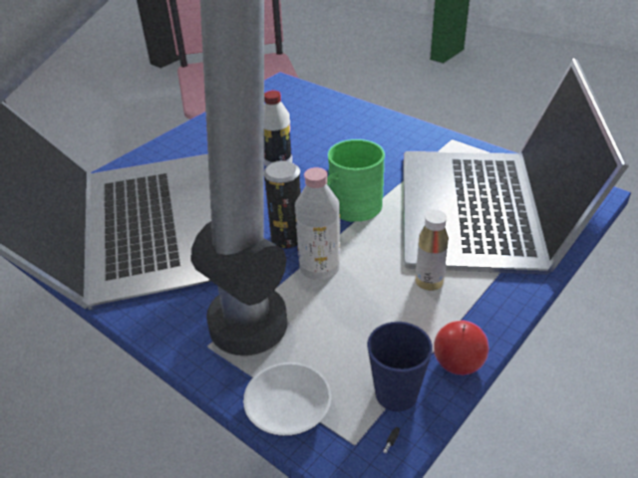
Depth to pixel (507, 153), please. [centimeters]
117 cm
what is distance of the bottle @ (318, 227) to the camera
[centimeters]
88 cm
Quick check: how far is the mug @ (357, 182) from the laptop @ (518, 190), in centimeters?
29 cm
what is distance of the laptop @ (518, 190) to the camera
[centimeters]
108 cm
Please tell me the depth of the mug @ (357, 182) as seen from the camera. [centimeters]
100 cm
When you look at this picture and think about how far things are from the camera, which would you say is nearer, pixel (535, 195) or pixel (325, 348)?
pixel (325, 348)
